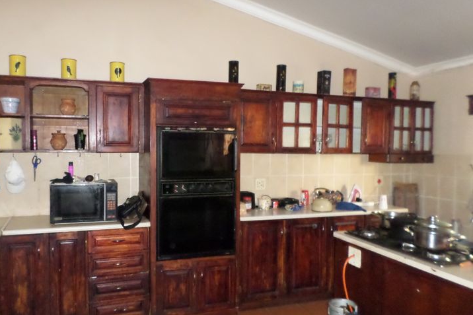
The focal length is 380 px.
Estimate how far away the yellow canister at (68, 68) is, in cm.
322.8
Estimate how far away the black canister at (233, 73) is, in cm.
372.2
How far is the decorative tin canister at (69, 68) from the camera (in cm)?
324.8
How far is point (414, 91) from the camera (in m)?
4.381
